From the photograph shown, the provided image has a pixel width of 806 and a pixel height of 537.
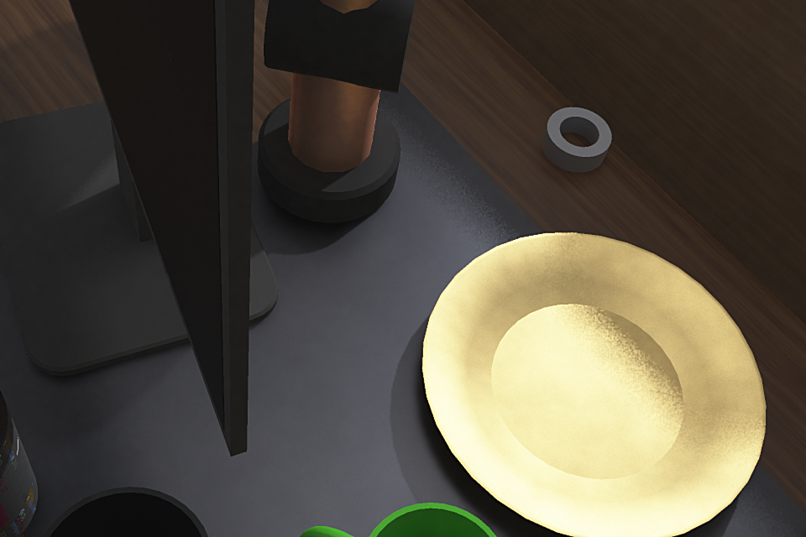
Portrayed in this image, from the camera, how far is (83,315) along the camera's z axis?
2.277 feet

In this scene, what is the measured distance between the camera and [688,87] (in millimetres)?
1078

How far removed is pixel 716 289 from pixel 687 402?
107 mm

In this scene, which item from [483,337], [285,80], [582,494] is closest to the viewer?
[582,494]

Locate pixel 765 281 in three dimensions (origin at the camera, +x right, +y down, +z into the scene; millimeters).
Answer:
(383, 14, 1117)

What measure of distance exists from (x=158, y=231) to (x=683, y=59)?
0.698m

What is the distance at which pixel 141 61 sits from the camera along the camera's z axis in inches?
17.06

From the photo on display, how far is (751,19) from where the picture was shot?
38.42 inches

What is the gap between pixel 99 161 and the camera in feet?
2.517

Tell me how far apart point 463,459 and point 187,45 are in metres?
0.390

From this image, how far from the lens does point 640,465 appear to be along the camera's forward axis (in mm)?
691

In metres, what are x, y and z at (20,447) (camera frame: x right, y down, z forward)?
(-0.210, 0.098, 0.579)

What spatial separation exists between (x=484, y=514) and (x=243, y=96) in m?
0.424

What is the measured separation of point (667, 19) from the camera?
105.8 cm

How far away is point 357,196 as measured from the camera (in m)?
0.752

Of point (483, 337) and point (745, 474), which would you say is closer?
point (745, 474)

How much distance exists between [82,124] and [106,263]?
128mm

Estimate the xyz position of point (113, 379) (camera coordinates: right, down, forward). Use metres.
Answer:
(-0.187, 0.072, 0.682)

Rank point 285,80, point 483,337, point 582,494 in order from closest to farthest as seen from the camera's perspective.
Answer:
point 582,494 → point 483,337 → point 285,80

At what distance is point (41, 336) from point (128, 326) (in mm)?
54

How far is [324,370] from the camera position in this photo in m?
0.705

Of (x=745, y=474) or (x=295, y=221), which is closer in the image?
(x=745, y=474)
